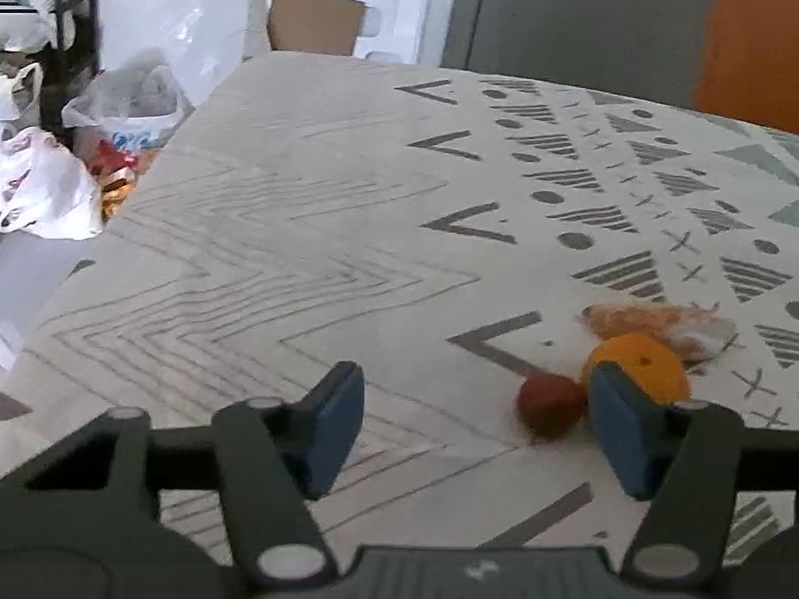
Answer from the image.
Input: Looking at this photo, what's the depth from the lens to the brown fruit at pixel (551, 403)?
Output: It's about 218 mm away.
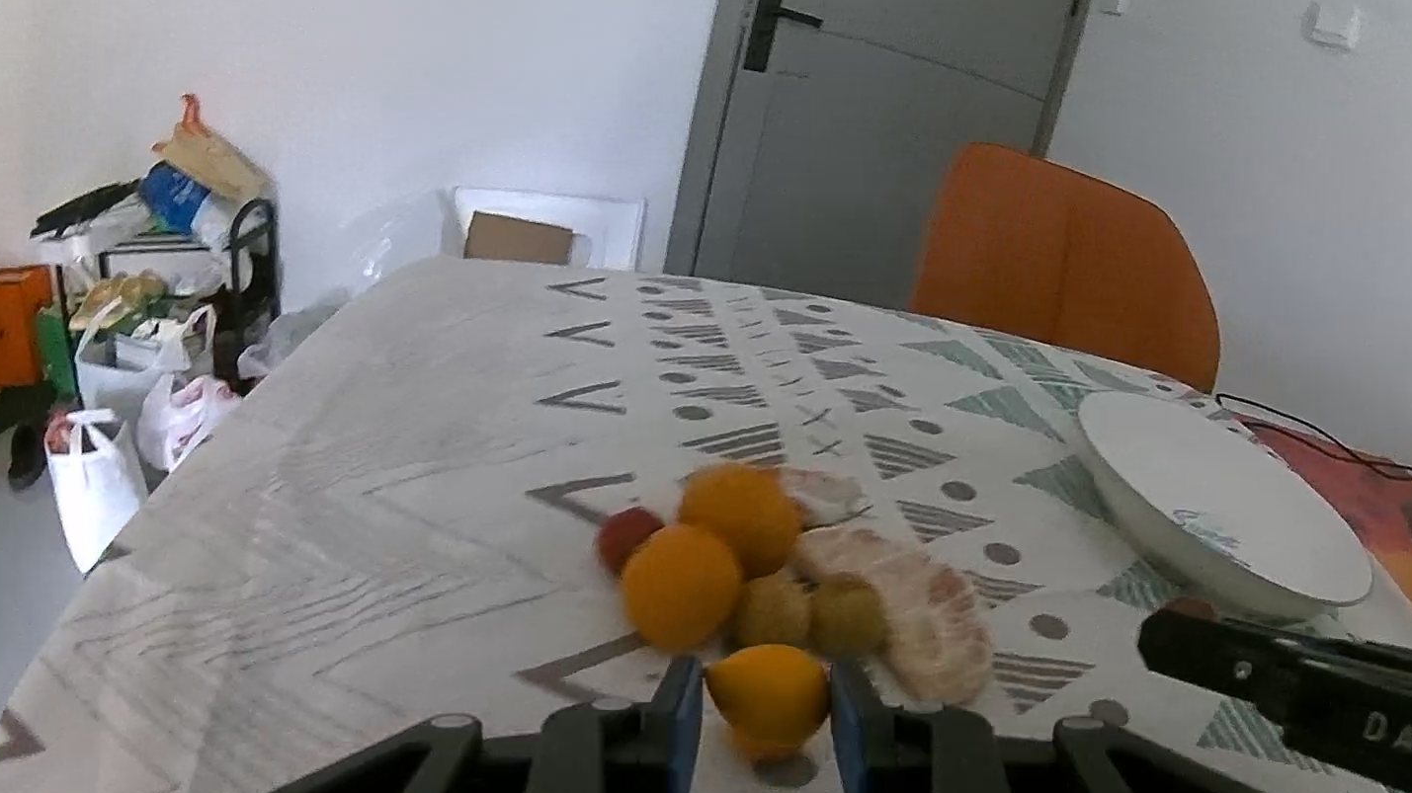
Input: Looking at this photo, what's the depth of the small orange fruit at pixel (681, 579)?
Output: It's about 219 mm away.
